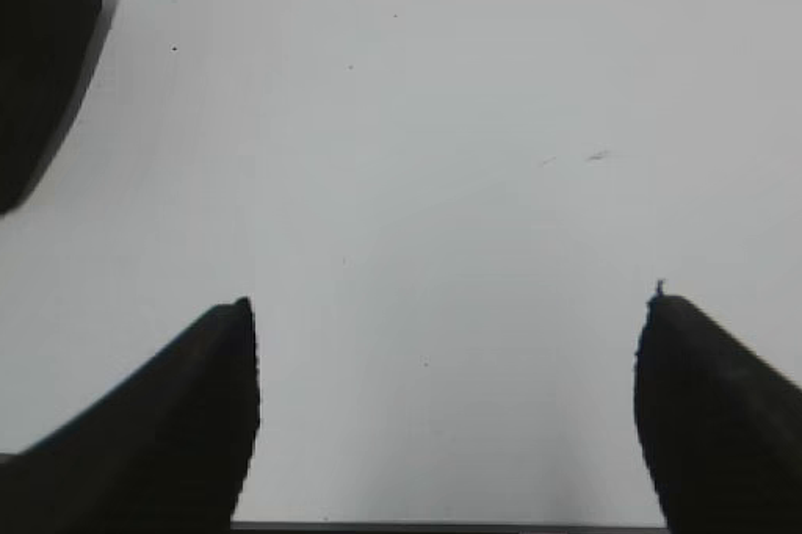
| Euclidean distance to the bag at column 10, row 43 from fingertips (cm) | 32.6 |
